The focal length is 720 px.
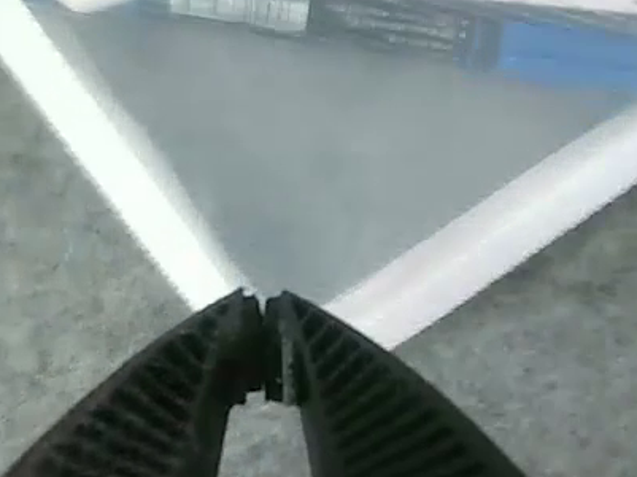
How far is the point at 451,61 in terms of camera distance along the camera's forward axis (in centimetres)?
14.7

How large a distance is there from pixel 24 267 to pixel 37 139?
0.030 meters

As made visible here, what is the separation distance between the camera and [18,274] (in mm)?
165

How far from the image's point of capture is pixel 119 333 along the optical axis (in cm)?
16.9

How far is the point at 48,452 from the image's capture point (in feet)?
0.305

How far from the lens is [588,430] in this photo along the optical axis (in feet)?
0.617

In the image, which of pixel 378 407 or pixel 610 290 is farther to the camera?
pixel 610 290

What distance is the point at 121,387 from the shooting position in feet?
0.335

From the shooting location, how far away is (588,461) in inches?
7.48

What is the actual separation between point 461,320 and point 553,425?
0.038m

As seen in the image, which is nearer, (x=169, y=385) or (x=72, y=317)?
(x=169, y=385)

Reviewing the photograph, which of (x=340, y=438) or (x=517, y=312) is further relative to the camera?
(x=517, y=312)

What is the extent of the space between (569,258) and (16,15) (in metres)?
0.133

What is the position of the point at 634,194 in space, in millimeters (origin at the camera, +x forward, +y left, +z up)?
(176, -77, 11)

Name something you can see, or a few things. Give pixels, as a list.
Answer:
- dark blue pen (453, 37)

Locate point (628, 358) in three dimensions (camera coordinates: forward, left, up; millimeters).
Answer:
(186, -79, -31)

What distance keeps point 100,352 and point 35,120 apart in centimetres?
5.5

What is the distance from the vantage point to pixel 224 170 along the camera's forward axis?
146mm
